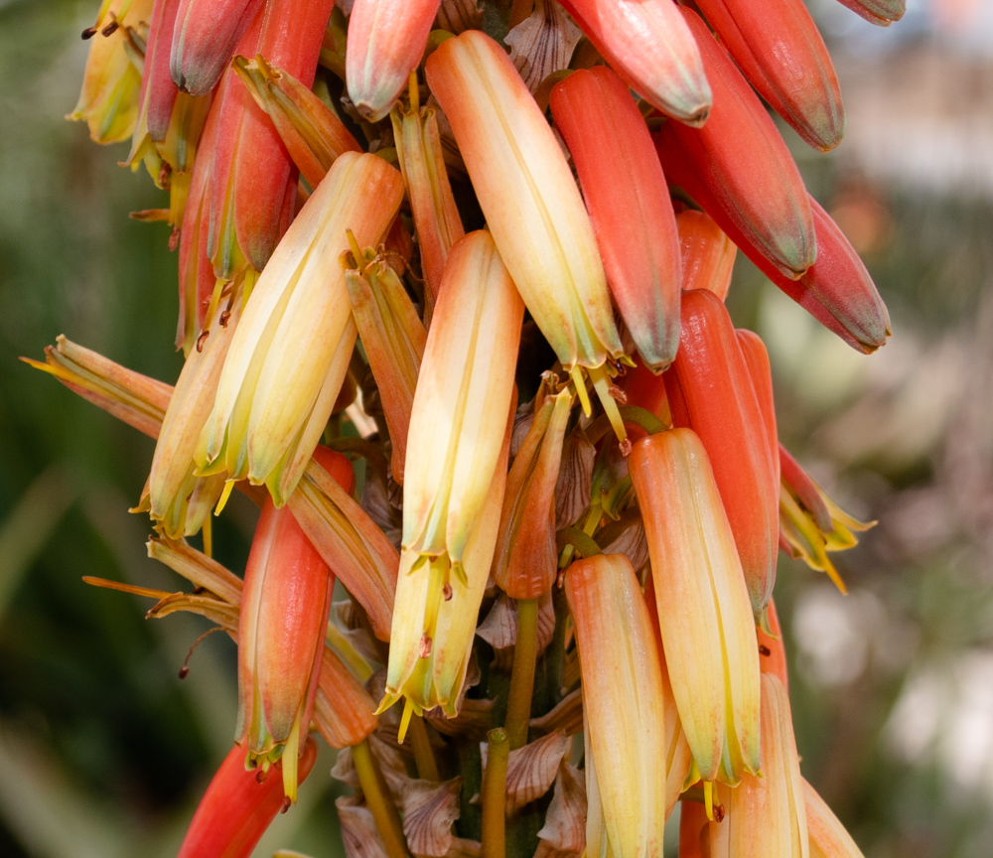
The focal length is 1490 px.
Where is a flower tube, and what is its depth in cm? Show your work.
Position in the image: (699, 602)
Opposite edges: (666, 432), (735, 781)
Span in pixels = √((735 - 666)² + (781 - 432)²) = 356 px
True span ≈ 3.2 cm
Distance from the camera = focal length × true span / span in pixels = 1490 × 3.2 / 356 = 13.4 cm
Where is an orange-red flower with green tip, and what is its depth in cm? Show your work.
Position in the image: (625, 207)
Opposite edges: (586, 70), (666, 364)
Span in pixels = √((666 - 586)² + (364 - 70)²) = 305 px
True span ≈ 2.6 cm
Distance from the camera = focal length × true span / span in pixels = 1490 × 2.6 / 305 = 12.7 cm
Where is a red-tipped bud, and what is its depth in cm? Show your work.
Position in the image: (729, 432)
Opposite edges: (693, 292), (765, 605)
Span in pixels = √((765 - 693)² + (605 - 292)²) = 321 px
True span ≈ 3.0 cm
Distance from the camera = focal length × true span / span in pixels = 1490 × 3.0 / 321 = 13.9 cm
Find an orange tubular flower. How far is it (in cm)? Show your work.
Position in the image: (530, 203)
Opposite edges: (459, 36), (623, 429)
Span in pixels = √((623 - 459)² + (429 - 36)²) = 426 px
True span ≈ 3.6 cm
Distance from the camera = focal length × true span / span in pixels = 1490 × 3.6 / 426 = 12.6 cm
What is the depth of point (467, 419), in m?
0.12
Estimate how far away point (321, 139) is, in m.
0.14
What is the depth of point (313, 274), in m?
0.13
